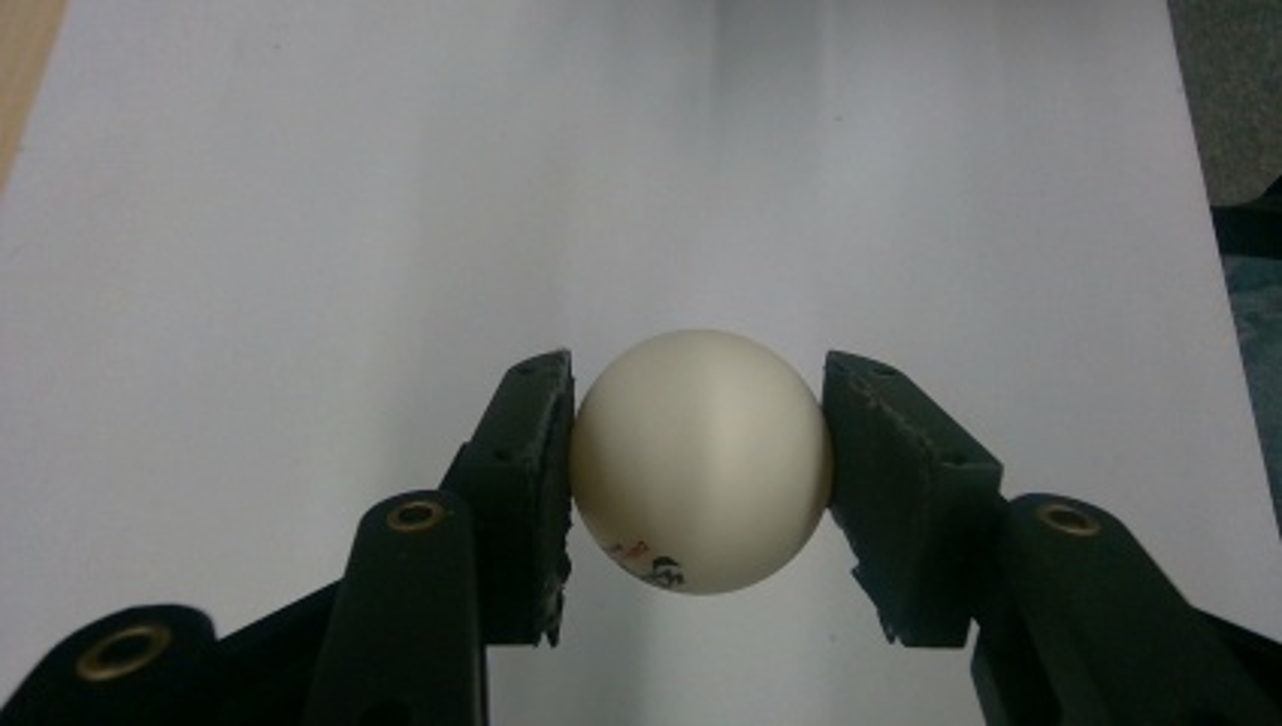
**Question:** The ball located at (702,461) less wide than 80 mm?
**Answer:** yes

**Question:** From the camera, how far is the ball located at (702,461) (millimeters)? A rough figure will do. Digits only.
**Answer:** 77

